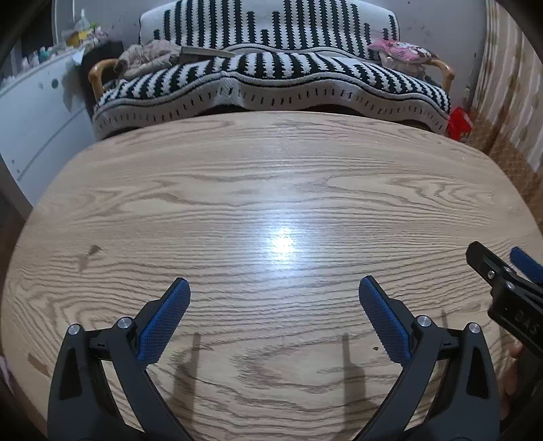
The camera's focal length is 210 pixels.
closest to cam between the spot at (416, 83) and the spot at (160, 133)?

The spot at (160, 133)

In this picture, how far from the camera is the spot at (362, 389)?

100 millimetres

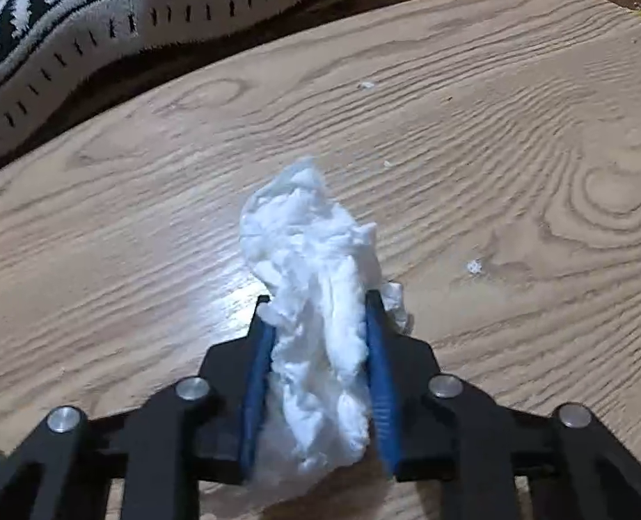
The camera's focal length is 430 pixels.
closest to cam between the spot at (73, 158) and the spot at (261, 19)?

The spot at (73, 158)

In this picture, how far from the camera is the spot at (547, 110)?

185 millimetres

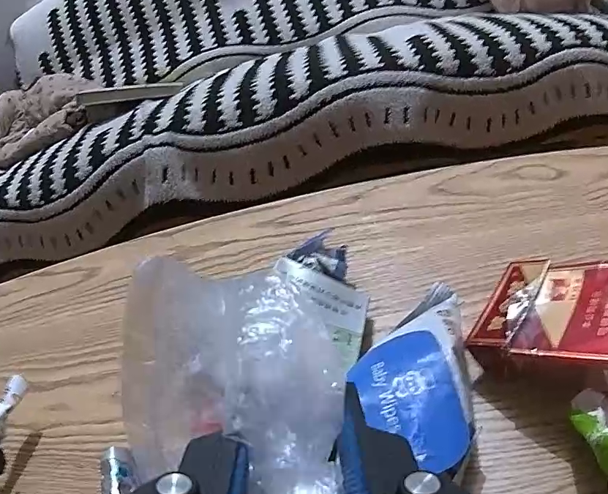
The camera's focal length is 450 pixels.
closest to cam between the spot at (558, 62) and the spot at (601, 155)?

The spot at (601, 155)

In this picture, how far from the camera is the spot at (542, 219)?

288 millimetres

